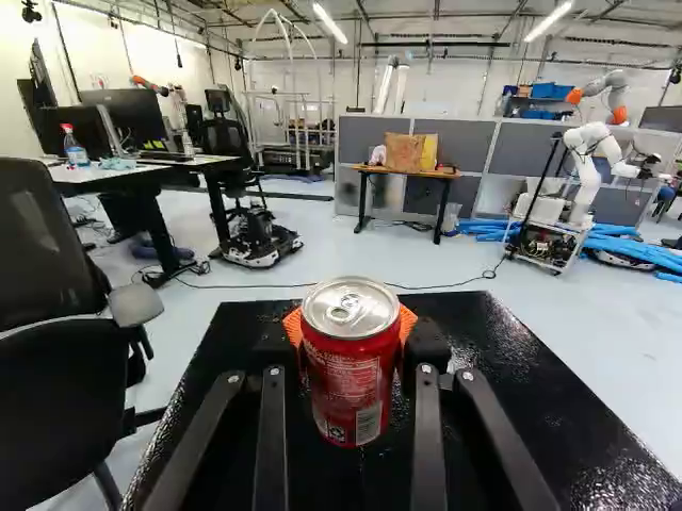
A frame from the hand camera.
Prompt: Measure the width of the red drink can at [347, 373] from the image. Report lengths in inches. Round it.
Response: I'd estimate 2 in.

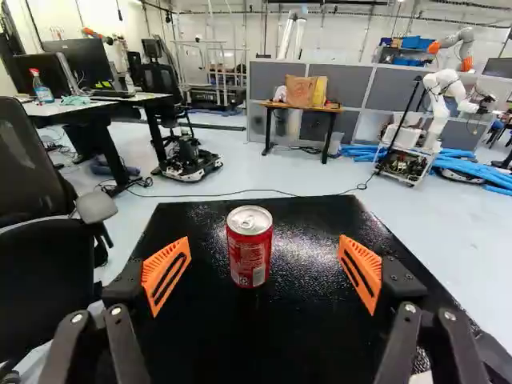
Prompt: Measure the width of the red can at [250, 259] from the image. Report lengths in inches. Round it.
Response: I'd estimate 2 in.

